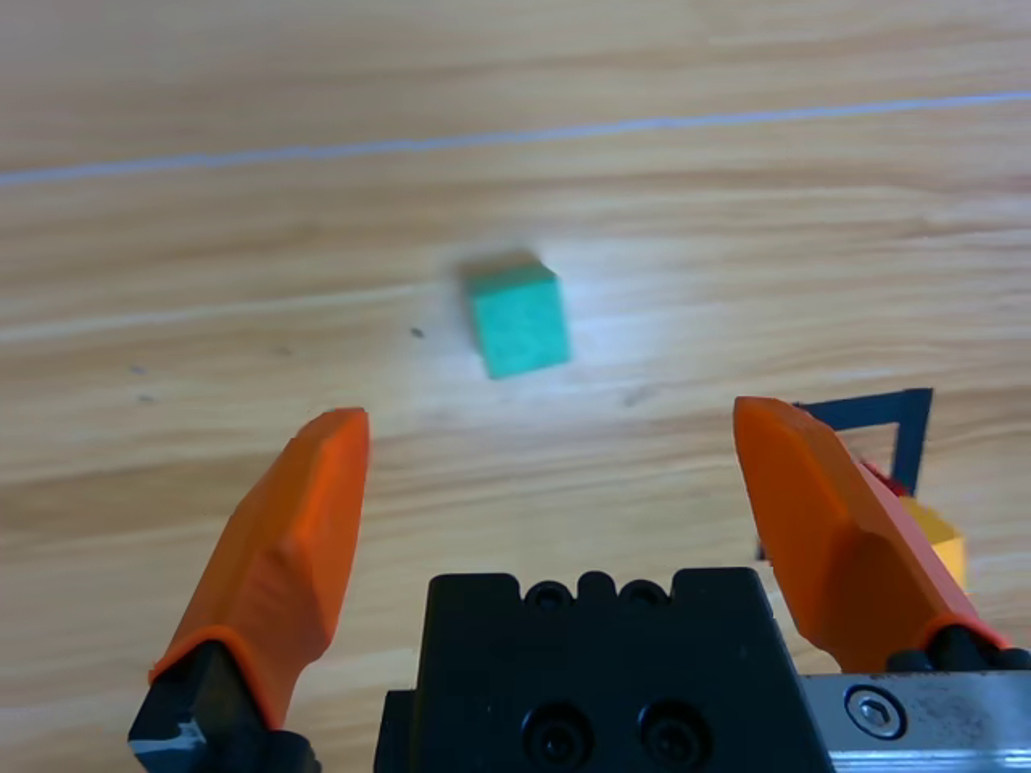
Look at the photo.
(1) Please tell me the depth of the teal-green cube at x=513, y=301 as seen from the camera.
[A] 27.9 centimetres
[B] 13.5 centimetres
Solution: [A]
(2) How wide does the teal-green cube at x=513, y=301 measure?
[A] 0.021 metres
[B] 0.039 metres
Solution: [B]
